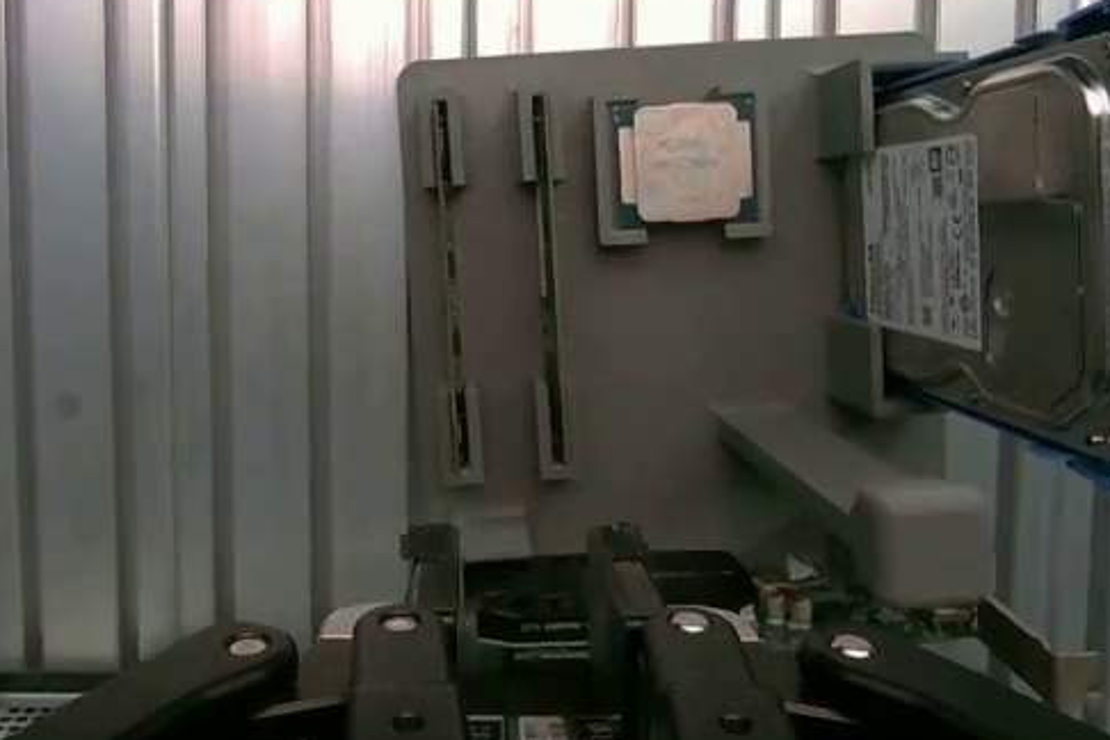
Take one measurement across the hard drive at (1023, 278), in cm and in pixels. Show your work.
Real span ≈ 10.5 cm
Edges: (1023, 42), (1023, 435)
Span in the image = 435 − 42 = 393 px
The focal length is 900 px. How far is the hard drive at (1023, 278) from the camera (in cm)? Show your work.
Distance = focal length × real span ÷ span in the image = 900 × 10.5 ÷ 393 = 24.0 cm
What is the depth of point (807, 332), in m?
0.349
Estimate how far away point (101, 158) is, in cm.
35.3
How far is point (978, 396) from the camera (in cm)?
26.2
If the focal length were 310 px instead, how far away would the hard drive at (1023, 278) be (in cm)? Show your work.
Distance = focal length × real span ÷ span in the image = 310 × 10.5 ÷ 393 = 8.3 cm
